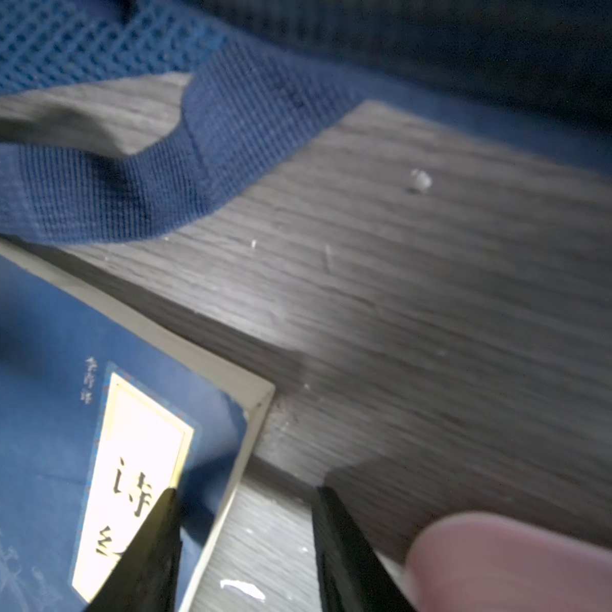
Query: Estimate from the photo: is the strap @ (44, 194) more than 1.8 inches from the gripper's fingertips in a straight line?
Result: Yes
Query: In the camera view, which horizontal direction from the gripper is the navy book @ (92, 413) in?
Result: left
